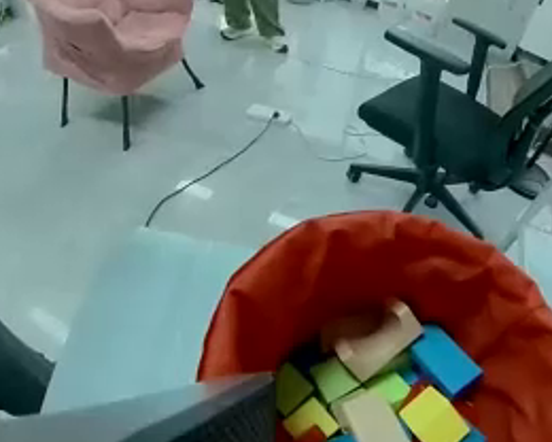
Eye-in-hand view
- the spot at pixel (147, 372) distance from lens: 30.5 cm
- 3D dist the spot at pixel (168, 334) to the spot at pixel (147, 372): 4.1 cm
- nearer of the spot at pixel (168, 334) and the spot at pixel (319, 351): the spot at pixel (319, 351)
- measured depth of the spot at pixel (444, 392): 18.0 cm
